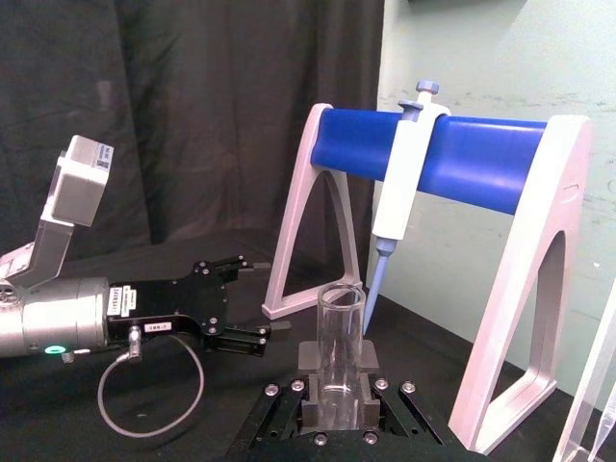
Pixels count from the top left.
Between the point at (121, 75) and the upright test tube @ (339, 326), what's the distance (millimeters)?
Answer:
644mm
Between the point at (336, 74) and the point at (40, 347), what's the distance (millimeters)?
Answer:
714mm
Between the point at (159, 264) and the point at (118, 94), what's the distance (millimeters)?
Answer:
292mm
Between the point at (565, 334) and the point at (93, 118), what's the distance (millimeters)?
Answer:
889mm
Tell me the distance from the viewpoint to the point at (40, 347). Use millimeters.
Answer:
284mm
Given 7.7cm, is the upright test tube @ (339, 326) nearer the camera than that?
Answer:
no
